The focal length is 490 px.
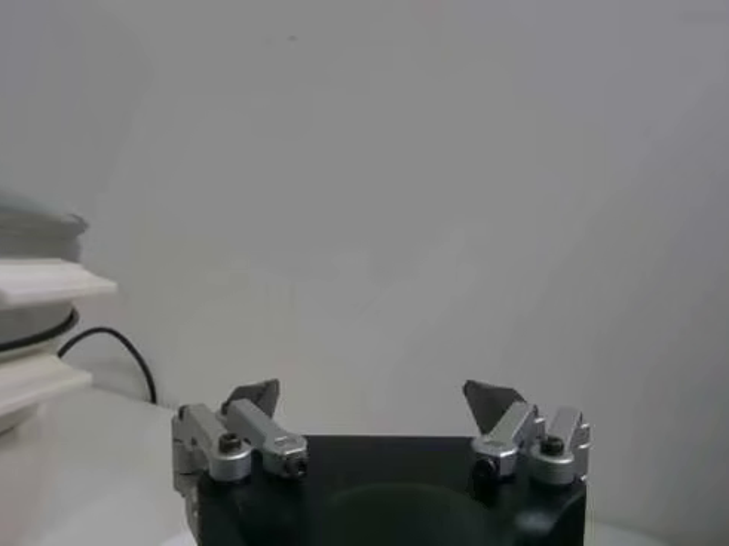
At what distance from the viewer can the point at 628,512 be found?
502 millimetres

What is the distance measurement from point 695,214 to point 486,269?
0.676 ft

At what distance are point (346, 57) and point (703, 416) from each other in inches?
20.87

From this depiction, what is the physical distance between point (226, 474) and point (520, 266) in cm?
43.7

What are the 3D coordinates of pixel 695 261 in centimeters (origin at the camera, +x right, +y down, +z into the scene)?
(32.6, -1.1, 48.3)

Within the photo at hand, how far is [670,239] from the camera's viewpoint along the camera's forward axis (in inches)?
19.21

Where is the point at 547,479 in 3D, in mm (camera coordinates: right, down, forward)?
(55, 63, 148)

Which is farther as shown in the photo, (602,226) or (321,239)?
(321,239)

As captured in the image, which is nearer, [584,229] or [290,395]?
[584,229]

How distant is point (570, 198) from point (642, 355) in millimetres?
175

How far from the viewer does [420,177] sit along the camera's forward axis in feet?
1.771

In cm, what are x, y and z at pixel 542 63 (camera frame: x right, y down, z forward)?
(18.5, -21.8, 50.9)

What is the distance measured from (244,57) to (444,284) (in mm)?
356

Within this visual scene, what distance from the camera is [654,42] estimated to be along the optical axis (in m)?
0.485

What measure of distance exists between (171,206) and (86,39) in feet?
0.800

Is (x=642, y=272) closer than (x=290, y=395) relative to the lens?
Yes

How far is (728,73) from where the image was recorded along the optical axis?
47.3 cm

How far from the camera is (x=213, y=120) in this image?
581mm

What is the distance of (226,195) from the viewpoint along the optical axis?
58.1 cm

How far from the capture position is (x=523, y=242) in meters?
0.519

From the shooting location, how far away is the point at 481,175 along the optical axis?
1.727 feet
